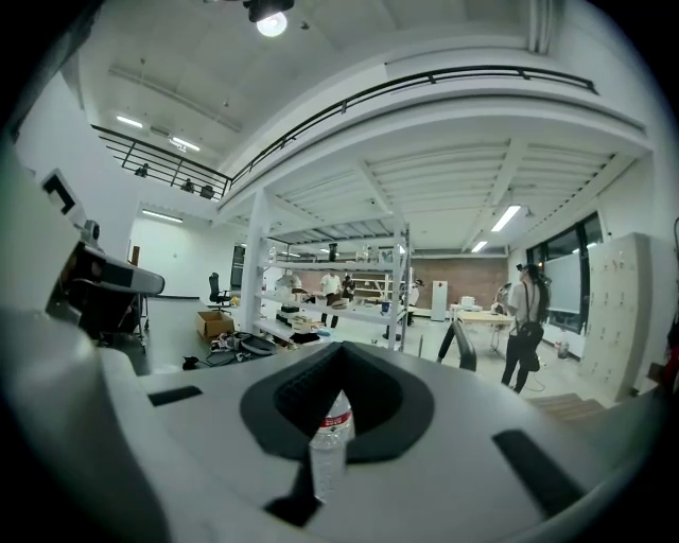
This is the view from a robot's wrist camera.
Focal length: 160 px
- depth from camera for pixel (290, 125)
Measure in metres. No need to be exact.
= 3.3
- In this picture, how far from the camera is pixel (335, 312)? Measure in metres. No need to be exact.
= 1.4
- Can you tell how far pixel (405, 228) is from the camera? Measure in metres. No need to be exact.
= 1.6
